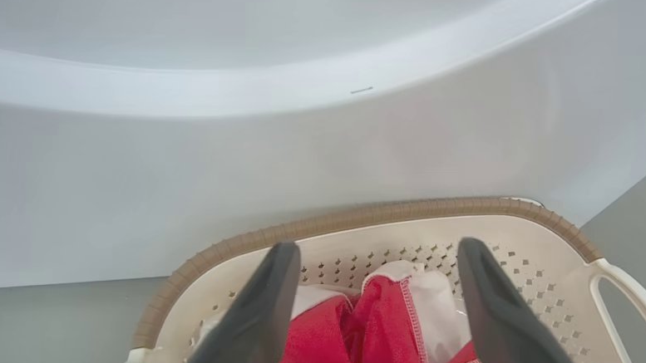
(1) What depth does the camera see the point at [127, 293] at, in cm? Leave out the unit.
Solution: 35.8
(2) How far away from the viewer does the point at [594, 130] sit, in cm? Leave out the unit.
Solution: 21.0
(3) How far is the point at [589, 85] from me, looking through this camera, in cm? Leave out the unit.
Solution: 17.8
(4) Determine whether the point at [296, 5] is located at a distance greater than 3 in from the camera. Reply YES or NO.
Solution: YES
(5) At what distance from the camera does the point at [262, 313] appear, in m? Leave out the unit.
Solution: 0.081
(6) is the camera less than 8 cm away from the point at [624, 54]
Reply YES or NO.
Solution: NO
